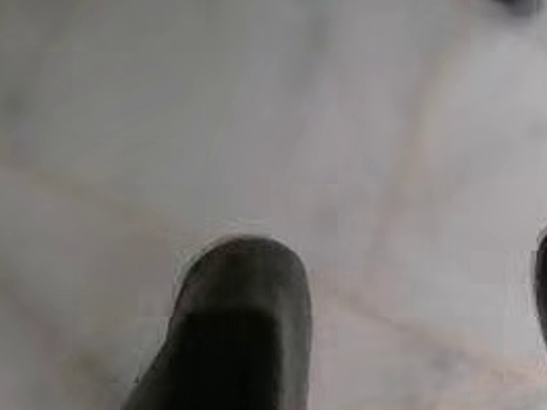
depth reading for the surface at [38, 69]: 83 centimeters.
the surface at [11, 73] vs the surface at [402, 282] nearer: The surface at [402, 282].
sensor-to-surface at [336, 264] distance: 67 centimeters.
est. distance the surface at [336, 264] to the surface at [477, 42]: 22 centimeters.
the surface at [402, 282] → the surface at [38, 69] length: 41 centimeters.
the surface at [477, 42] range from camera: 70 centimeters.
